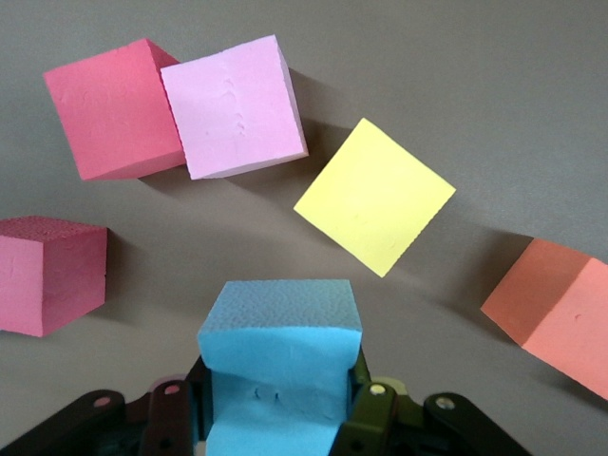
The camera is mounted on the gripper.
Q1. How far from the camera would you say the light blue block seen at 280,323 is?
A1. It's roughly 129 mm from the lens.

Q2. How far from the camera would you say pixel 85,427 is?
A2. It's roughly 96 mm from the lens.

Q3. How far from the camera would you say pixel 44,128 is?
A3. It's roughly 261 mm from the lens.

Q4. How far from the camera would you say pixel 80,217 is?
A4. It's roughly 269 mm from the lens.

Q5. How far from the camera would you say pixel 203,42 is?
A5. It's roughly 244 mm from the lens.

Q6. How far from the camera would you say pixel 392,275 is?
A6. It's roughly 261 mm from the lens.

